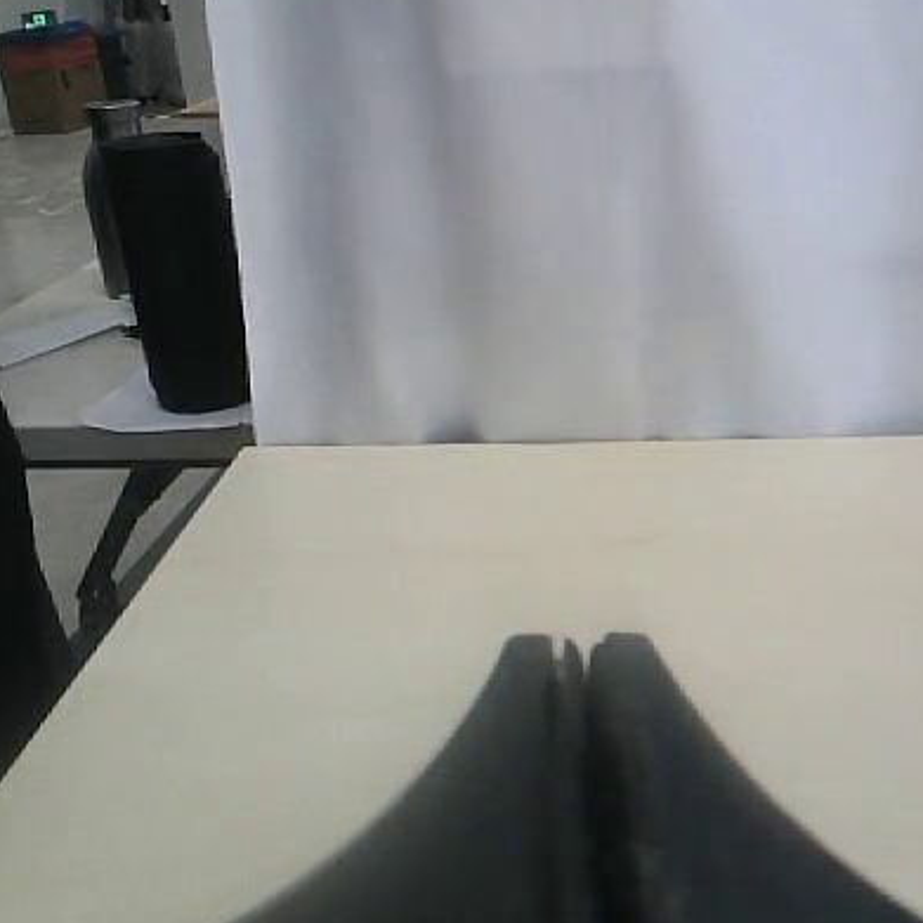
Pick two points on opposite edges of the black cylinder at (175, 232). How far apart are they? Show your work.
True size ≈ 16.5 cm
Edges: (155, 136), (213, 408)
Apparent size = √((213 − 155)² + (408 − 136)²) = 278 px
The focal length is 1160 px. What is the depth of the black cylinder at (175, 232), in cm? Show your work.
Distance from the camera = focal length × true size / apparent size = 1160 × 16.5 / 278 = 68.8 cm
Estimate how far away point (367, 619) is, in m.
0.53
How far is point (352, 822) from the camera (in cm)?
41.1
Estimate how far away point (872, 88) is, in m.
0.59
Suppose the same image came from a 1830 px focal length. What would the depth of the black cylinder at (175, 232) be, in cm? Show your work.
Distance from the camera = focal length × true size / apparent size = 1830 × 16.5 / 278 = 108.6 cm
